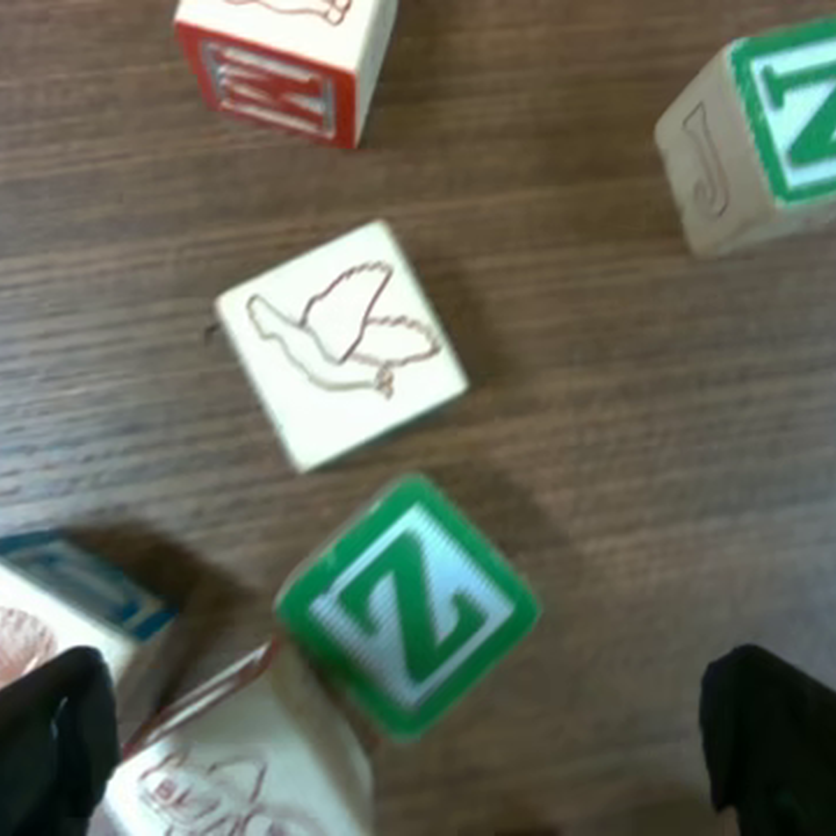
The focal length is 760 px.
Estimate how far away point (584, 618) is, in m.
0.147
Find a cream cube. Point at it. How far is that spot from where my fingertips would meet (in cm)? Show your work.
Where the fingertips would meet: at (414, 686), depth ≈ 9.5 cm
Cream cube: at (335, 333), depth ≈ 11.5 cm
Ahead = object depth - fingertip depth = 11.5 - 9.5 = 2.0 cm
Right of the fingertips ≈ -1.2 cm
Down from the fingertips ≈ -4.7 cm
Distance = √(ahead² + right² + down²) = √(2.0² + (-1.2)² + (-4.7)²) = 5.2 cm
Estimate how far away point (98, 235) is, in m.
0.144
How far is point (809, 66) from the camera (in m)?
0.122
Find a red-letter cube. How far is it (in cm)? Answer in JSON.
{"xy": [284, 54], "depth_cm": 11.8}
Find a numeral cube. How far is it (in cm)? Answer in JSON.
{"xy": [788, 135], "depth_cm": 12.2}
